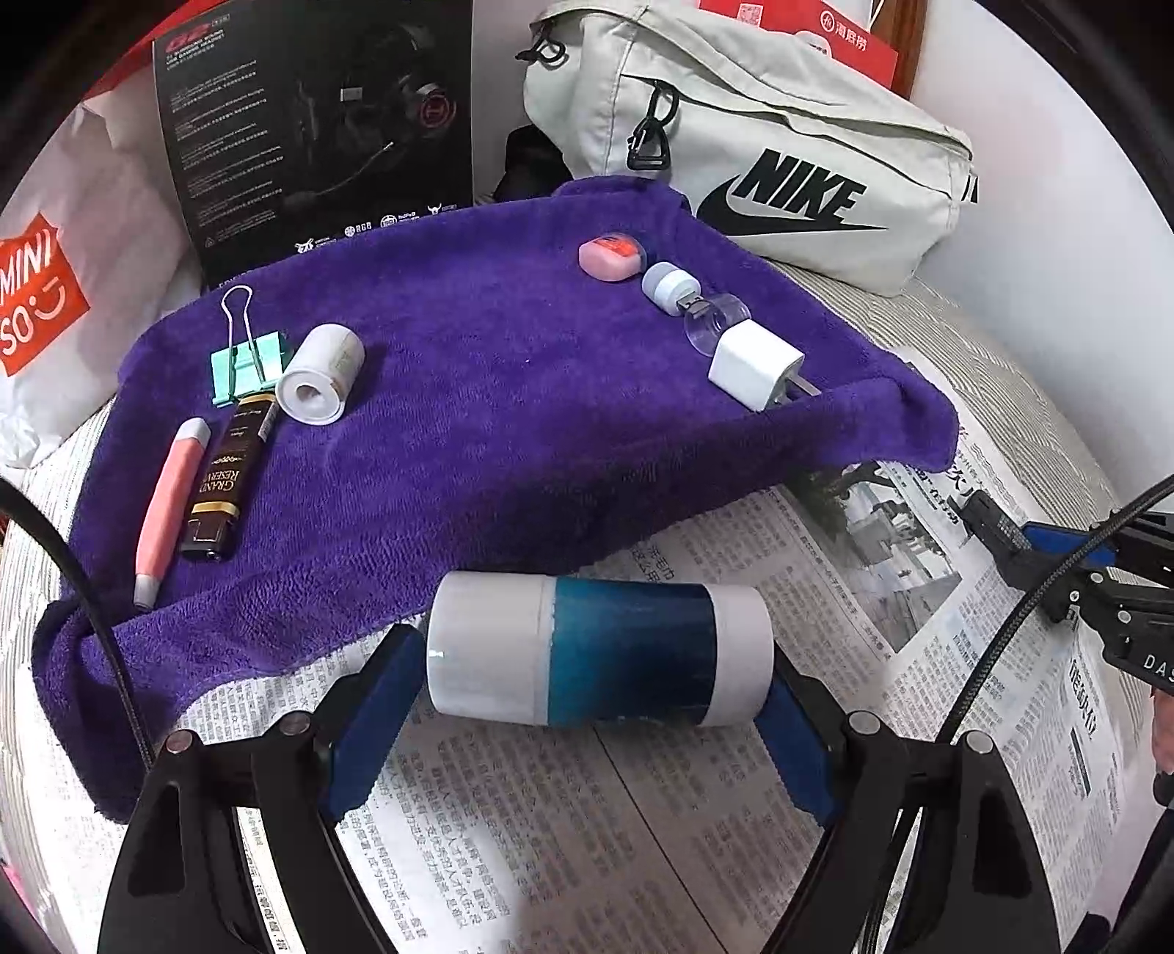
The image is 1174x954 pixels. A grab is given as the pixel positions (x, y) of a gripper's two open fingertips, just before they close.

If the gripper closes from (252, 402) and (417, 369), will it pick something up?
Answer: Yes

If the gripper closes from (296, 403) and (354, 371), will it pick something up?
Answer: No

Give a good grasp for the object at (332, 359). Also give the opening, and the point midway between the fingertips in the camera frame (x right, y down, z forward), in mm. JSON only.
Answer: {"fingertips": [[261, 421], [390, 355]], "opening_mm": 62, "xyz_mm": [-104, -50, 159]}

